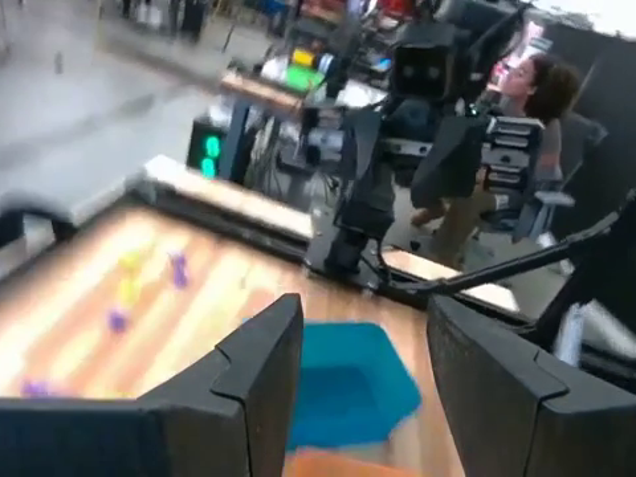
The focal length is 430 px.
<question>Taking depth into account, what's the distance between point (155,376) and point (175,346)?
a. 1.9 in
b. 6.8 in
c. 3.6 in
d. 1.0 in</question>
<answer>a</answer>
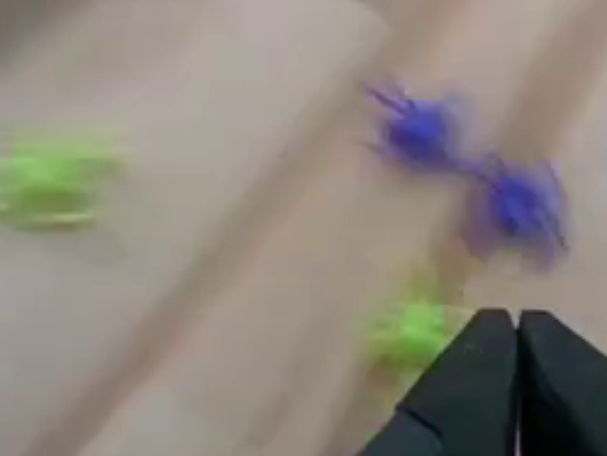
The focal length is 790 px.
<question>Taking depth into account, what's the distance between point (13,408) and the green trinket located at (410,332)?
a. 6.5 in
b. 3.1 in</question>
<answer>b</answer>
